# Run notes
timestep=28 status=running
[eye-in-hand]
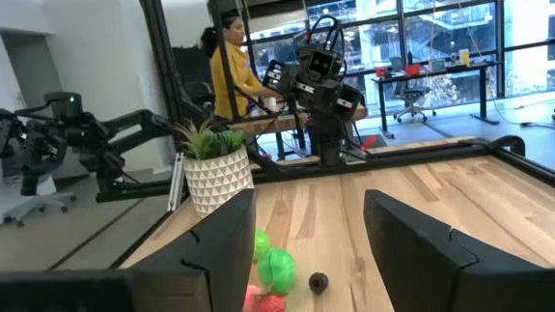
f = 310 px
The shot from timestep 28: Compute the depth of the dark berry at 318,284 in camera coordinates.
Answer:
Looks like 37.5 centimeters.
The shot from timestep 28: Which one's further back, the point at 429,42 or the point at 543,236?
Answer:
Farther: the point at 429,42
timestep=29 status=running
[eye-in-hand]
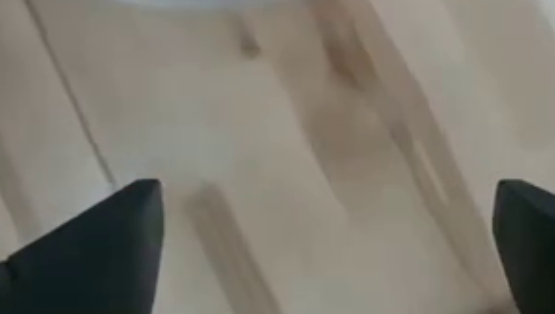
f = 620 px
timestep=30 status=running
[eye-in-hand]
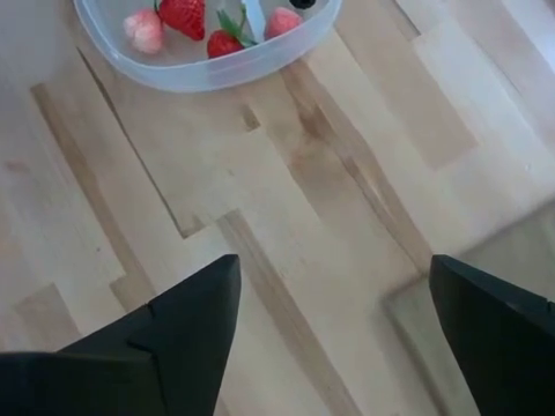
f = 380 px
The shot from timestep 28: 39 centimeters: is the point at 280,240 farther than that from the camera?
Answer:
Yes
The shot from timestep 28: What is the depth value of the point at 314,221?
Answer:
That's 55.6 centimeters.
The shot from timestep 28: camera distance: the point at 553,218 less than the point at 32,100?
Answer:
Yes
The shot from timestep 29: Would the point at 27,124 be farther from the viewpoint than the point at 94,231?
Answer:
Yes
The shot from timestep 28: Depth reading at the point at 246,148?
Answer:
Somewhere near 65.7 centimeters.
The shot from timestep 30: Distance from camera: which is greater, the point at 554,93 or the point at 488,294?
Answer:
That would be the point at 554,93.
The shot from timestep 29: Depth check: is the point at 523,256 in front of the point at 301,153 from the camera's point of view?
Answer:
Yes
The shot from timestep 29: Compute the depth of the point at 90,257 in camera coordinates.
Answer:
Depth: 7.6 centimeters.
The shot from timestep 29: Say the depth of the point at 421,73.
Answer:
Somewhere near 29.0 centimeters.
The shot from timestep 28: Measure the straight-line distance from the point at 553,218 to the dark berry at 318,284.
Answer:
35.9 centimeters
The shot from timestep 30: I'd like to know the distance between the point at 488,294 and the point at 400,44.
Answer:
My estimate is 26.1 centimeters.
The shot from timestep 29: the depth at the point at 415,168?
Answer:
Its depth is about 28.9 centimeters.
